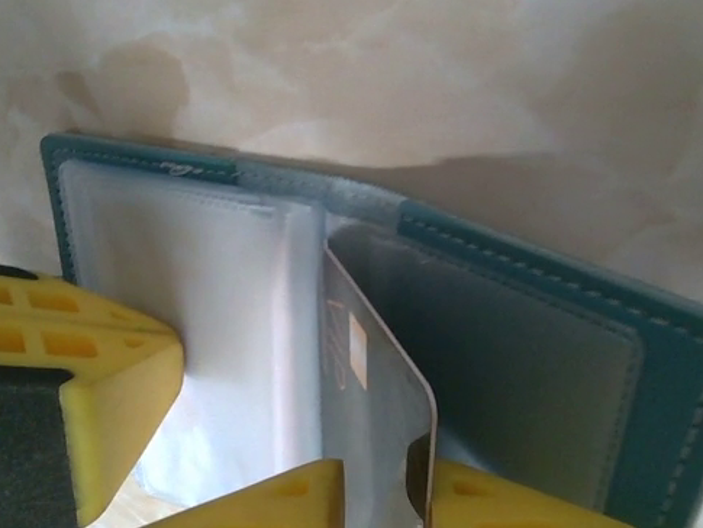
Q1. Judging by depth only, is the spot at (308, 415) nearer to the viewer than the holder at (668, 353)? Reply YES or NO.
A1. NO

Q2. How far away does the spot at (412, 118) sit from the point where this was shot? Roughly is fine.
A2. 0.10 meters

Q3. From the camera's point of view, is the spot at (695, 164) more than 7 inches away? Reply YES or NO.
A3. NO

